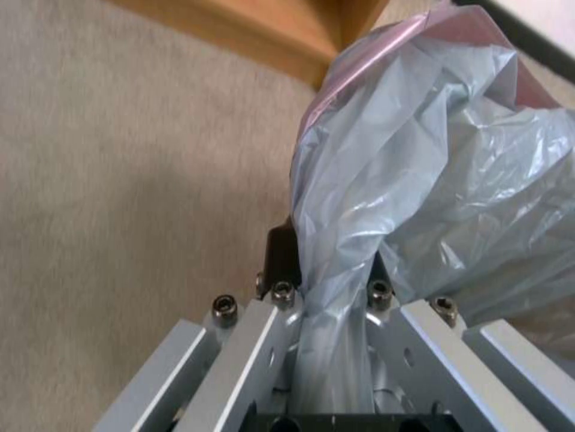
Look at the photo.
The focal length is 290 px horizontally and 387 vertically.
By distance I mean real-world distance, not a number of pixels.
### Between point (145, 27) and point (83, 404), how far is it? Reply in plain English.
Roughly 34.3 centimetres.

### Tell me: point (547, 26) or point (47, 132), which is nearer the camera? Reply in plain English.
Point (47, 132) is closer to the camera.

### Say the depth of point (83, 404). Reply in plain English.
I'd say 26.3 centimetres.

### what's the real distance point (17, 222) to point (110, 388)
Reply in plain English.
Roughly 15.0 centimetres.

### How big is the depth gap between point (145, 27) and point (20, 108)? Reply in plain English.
Close to 8.1 centimetres.

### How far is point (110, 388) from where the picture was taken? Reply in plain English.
Close to 27.4 centimetres.

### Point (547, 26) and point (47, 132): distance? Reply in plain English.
I get 117.0 centimetres.

